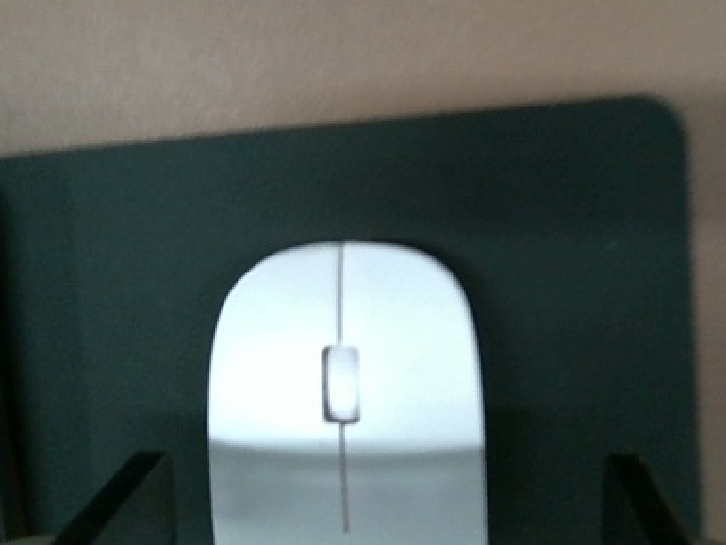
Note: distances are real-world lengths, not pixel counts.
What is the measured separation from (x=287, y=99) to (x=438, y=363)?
67 mm

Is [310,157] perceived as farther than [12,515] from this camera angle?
No

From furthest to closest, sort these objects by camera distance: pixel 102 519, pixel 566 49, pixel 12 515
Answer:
1. pixel 12 515
2. pixel 566 49
3. pixel 102 519

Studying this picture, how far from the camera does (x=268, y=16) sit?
0.523 feet

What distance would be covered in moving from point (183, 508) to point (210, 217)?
71 millimetres

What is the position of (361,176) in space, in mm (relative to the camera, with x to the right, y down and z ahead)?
(0, -22, 164)

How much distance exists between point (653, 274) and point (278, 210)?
0.086 meters

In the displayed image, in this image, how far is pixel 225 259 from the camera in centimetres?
17.1

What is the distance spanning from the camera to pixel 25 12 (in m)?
0.165

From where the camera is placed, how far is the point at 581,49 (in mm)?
154

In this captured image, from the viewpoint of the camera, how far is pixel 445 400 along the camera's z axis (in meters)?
0.155

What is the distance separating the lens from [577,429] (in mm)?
170

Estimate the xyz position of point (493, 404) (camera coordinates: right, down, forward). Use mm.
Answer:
(31, 31, 172)

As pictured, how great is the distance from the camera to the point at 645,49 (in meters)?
0.152

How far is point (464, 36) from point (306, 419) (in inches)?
3.51

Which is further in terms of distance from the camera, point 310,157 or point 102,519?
point 310,157

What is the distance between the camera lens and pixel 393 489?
0.517 ft

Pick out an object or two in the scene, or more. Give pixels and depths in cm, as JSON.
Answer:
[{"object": "dark flat mat", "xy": [579, 249], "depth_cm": 16.2}, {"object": "white oval mouse", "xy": [347, 459], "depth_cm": 15.8}]
